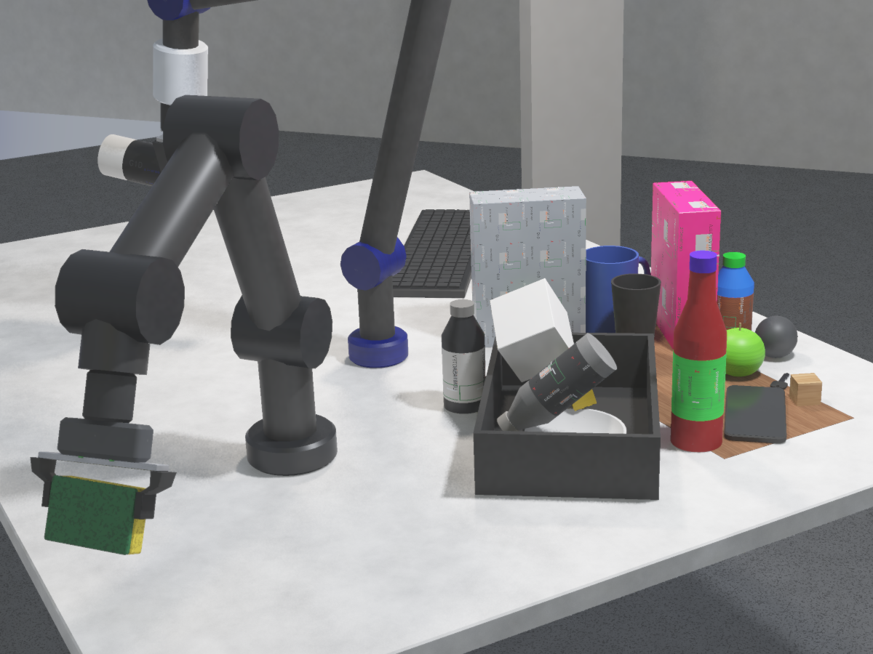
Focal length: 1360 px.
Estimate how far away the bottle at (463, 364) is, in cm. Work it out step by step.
Real size ≈ 14.4 cm
Edge pixels: (461, 299), (465, 413)
Apparent size = √((465 − 461)² + (413 − 299)²) = 114 px
Depth = focal length × real size ÷ apparent size = 1360 × 14.4 ÷ 114 = 171.8 cm
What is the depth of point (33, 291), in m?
2.184
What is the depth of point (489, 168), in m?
5.307
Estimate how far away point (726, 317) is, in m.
1.846
